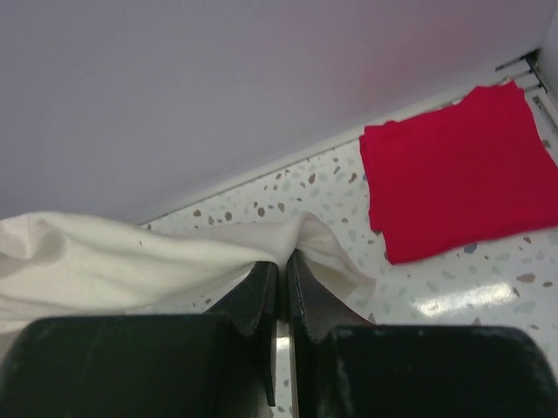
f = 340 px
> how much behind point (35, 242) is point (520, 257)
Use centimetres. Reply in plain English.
Close to 22.8 cm.
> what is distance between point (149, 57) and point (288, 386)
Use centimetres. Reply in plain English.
roughly 49.2 cm
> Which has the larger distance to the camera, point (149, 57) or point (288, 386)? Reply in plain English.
It's point (288, 386).
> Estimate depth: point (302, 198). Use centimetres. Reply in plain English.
60.6 cm.
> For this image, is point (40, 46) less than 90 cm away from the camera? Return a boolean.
True
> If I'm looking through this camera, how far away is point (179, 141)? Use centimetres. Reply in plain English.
56.6 cm.
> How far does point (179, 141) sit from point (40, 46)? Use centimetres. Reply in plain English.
Around 22.2 cm, point to point.
